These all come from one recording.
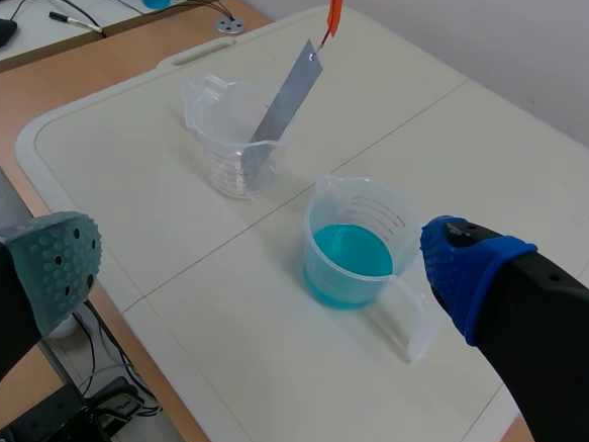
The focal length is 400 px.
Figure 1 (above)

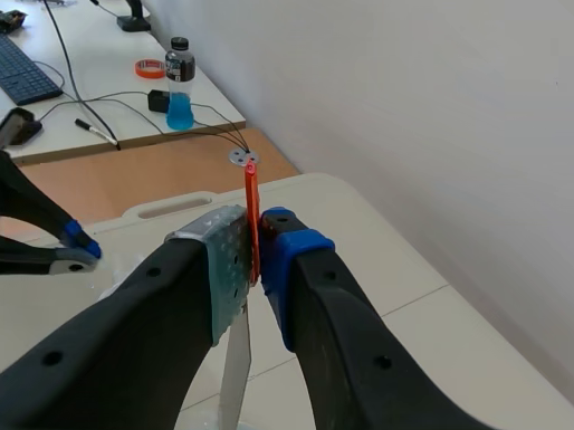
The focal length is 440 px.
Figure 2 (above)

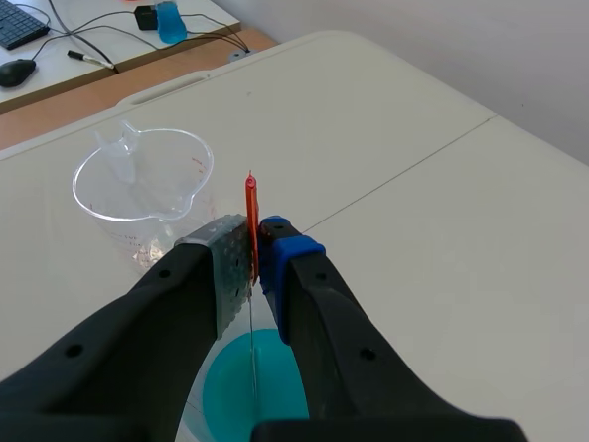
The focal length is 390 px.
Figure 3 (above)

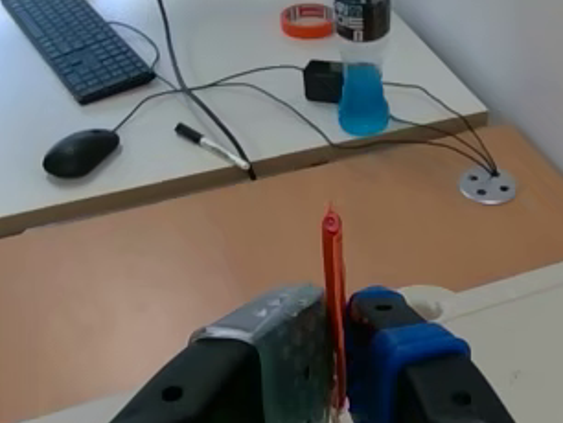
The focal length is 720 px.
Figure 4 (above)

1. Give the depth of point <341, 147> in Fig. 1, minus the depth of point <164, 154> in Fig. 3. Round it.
17 centimeters
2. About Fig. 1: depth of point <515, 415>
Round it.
32 centimeters
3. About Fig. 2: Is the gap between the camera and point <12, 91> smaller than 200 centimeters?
yes
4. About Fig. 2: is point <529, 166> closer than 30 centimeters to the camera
no
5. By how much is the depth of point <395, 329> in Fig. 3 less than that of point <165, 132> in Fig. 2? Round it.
81 centimeters
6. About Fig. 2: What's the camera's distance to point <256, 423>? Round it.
41 centimeters
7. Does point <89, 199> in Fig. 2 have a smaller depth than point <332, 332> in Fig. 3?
no
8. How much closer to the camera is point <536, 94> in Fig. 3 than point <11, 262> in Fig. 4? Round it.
31 centimeters
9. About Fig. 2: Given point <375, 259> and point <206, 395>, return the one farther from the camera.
point <375, 259>
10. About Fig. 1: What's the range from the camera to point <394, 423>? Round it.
31 centimeters
